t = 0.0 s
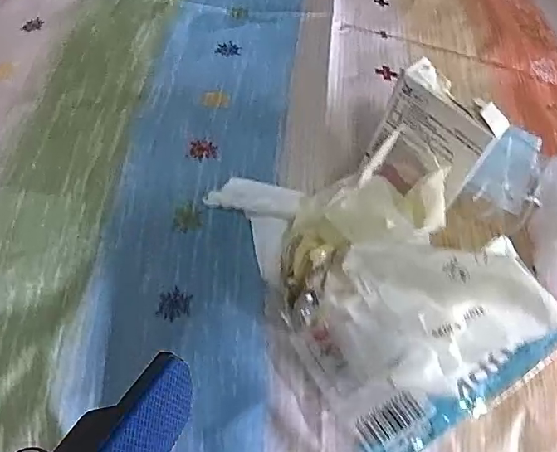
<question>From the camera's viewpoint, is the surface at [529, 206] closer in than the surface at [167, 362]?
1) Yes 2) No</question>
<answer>2</answer>
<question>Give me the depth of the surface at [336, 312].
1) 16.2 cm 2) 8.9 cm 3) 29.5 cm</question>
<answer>3</answer>
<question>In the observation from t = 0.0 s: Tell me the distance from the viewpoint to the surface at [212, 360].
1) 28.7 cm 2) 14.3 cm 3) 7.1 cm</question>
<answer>1</answer>
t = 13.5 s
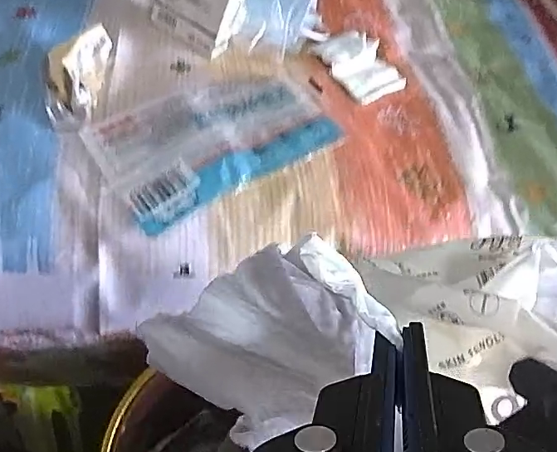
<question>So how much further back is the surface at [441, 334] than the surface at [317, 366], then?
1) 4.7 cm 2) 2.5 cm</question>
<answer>2</answer>
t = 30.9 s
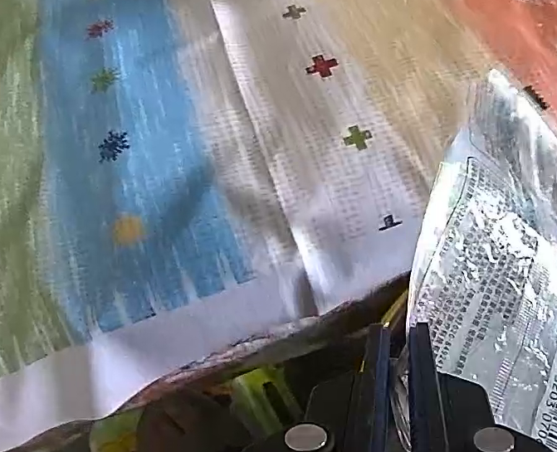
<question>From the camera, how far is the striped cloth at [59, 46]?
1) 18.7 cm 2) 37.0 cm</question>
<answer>2</answer>
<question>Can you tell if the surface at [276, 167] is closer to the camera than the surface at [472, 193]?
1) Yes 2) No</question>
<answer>2</answer>
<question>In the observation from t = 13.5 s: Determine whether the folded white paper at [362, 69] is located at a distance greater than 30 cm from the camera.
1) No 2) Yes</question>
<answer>2</answer>
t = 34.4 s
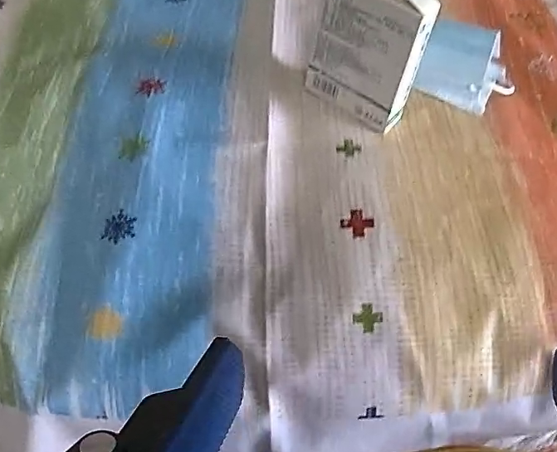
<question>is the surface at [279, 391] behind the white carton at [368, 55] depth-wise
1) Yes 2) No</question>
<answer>2</answer>
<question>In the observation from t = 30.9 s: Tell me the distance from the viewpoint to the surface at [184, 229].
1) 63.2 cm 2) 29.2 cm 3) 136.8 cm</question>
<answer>2</answer>
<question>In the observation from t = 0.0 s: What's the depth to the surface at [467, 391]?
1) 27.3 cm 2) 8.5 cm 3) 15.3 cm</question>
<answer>1</answer>
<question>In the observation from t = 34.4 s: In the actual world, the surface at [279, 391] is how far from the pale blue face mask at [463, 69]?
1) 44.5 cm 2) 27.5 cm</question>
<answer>2</answer>
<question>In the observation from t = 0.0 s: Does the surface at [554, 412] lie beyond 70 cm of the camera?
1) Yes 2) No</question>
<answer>2</answer>
